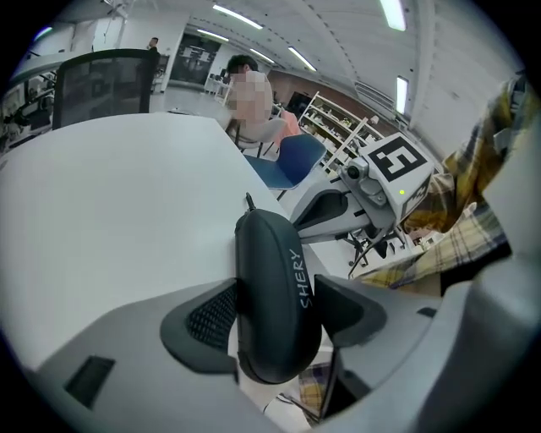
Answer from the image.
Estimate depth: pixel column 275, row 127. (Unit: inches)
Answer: Approximately 40.0 inches.
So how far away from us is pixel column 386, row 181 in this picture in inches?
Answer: 4.2 inches from the camera.
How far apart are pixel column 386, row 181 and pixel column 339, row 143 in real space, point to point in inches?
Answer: Around 180.5 inches, point to point.
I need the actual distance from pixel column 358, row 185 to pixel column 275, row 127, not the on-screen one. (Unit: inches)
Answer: Roughly 45.9 inches.
